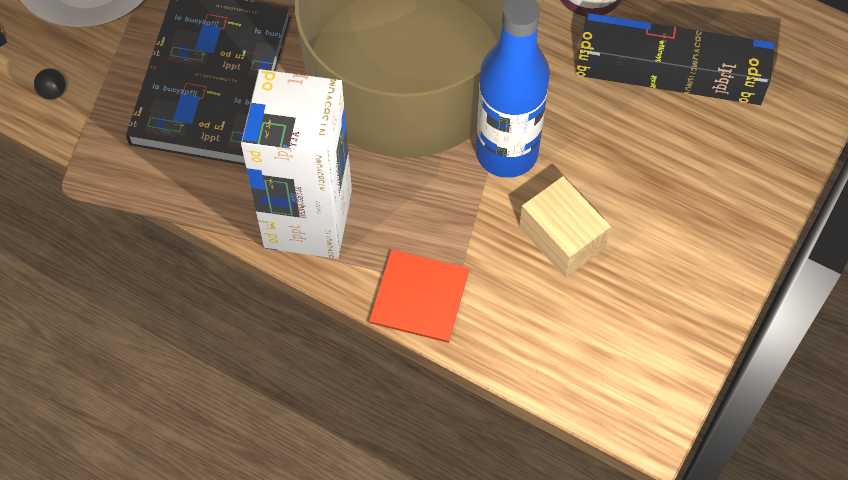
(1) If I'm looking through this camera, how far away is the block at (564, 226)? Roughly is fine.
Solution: 4 feet
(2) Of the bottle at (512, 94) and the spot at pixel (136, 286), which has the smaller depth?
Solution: the bottle at (512, 94)
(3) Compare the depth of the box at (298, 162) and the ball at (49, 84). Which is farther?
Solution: the ball
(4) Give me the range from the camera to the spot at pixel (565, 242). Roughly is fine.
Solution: 4 feet
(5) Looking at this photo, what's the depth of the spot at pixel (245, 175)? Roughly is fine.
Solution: 5 feet
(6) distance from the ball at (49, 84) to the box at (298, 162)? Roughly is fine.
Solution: 1 foot
